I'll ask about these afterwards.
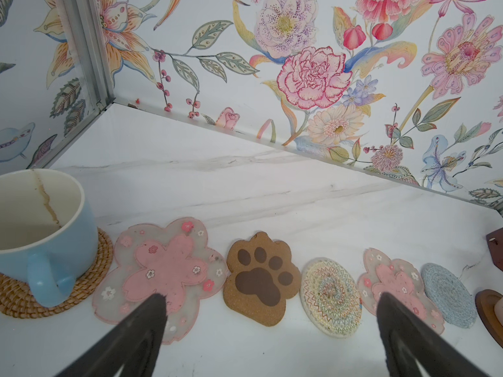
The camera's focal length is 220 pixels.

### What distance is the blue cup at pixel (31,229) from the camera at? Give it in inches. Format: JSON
{"value_in": 10.4}

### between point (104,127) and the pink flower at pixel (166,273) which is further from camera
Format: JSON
{"value": "point (104,127)"}

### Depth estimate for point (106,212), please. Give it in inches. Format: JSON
{"value_in": 13.4}

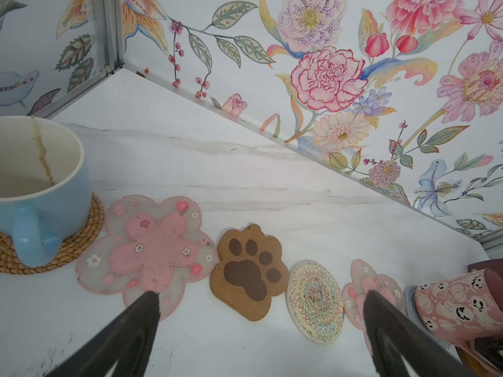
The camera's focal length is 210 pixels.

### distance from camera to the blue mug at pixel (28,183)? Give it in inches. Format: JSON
{"value_in": 9.4}

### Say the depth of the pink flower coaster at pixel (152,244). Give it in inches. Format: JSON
{"value_in": 11.1}

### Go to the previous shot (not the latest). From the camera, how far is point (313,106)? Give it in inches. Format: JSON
{"value_in": 19.9}

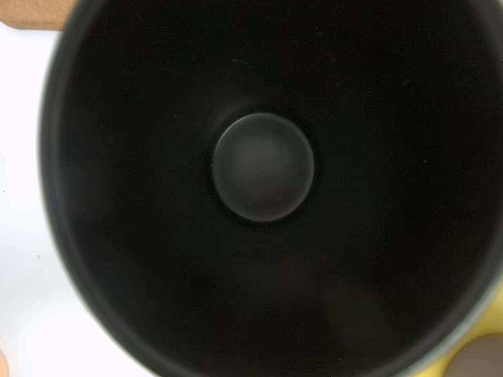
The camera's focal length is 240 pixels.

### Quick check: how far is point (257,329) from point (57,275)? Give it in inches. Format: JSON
{"value_in": 6.1}

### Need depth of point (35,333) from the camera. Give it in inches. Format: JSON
{"value_in": 5.9}

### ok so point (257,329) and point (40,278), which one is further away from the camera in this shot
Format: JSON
{"value": "point (40,278)"}

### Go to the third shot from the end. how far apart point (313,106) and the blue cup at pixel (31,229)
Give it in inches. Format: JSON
{"value_in": 20.1}

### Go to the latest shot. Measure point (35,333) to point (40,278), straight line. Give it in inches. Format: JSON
{"value_in": 1.4}

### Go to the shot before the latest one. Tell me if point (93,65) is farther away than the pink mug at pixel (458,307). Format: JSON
{"value": true}

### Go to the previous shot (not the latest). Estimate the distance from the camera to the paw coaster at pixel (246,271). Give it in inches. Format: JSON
{"value_in": 12.0}

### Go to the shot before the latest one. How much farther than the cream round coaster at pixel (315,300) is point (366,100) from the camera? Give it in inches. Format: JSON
{"value_in": 5.6}

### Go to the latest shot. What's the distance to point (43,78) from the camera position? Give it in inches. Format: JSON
{"value_in": 5.8}

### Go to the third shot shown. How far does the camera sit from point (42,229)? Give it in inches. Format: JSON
{"value_in": 5.8}

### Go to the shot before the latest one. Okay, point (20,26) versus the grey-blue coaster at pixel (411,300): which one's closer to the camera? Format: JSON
{"value": "point (20,26)"}

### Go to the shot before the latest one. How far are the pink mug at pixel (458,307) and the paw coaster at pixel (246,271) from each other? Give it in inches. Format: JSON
{"value_in": 13.3}

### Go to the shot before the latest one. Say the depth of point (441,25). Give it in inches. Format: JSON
{"value_in": 13.9}

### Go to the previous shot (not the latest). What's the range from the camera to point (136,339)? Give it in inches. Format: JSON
{"value_in": 3.3}

